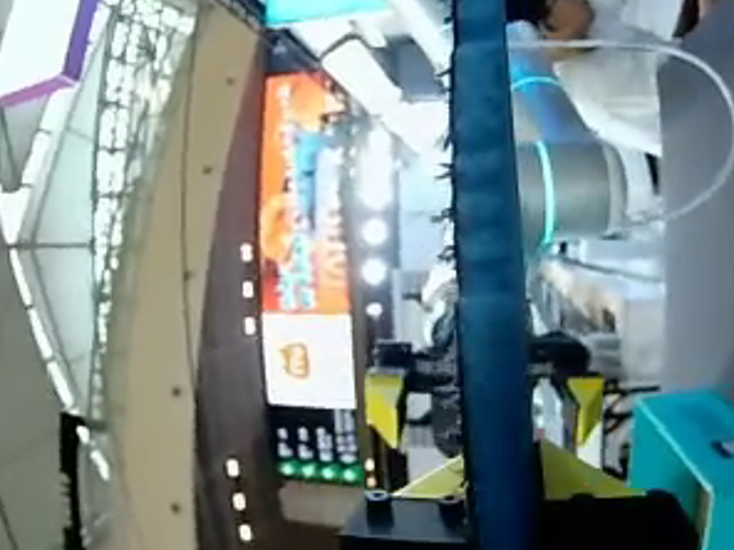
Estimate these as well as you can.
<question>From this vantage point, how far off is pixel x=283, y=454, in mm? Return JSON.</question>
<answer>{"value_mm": 7354}</answer>
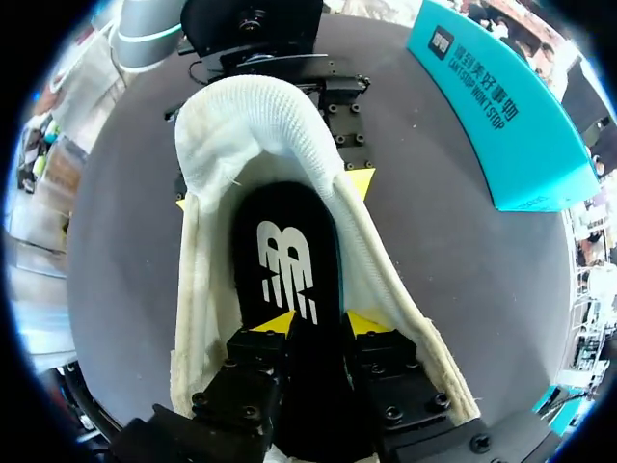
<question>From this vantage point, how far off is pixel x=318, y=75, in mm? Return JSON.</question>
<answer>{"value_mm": 88}</answer>
